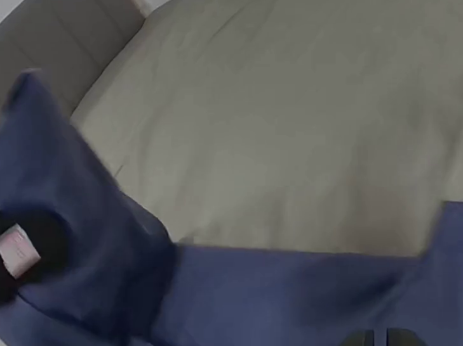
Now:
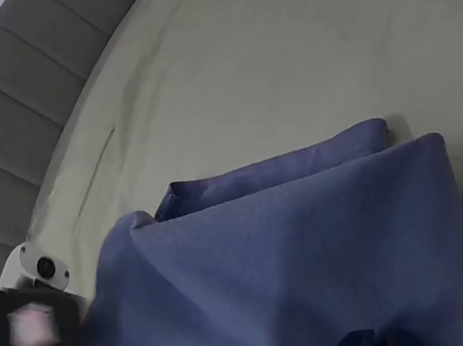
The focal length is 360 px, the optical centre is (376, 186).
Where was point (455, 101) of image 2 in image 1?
[400, 180]
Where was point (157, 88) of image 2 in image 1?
[174, 135]
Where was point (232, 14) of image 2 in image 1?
[245, 90]
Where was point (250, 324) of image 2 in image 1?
[272, 297]
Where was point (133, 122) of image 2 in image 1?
[148, 159]
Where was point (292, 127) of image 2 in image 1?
[299, 184]
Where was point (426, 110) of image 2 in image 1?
[384, 184]
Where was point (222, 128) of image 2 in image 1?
[243, 178]
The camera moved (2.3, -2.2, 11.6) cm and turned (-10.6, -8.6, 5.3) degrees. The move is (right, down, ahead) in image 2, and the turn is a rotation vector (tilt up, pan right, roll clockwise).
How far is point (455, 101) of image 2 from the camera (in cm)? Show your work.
Match in image 1: (400, 180)
Lens distortion: small
With the camera's turn undone = (400, 180) rotated by (10.6, 8.6, -5.3) degrees = (453, 107)
Parallax in y = 107 - 101 = 6 px, too small to triangulate
Estimated depth ~ 14.8 cm
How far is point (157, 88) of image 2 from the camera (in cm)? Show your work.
Match in image 1: (174, 135)
Lens distortion: too large to triangulate
Estimated depth ~ 33.5 cm
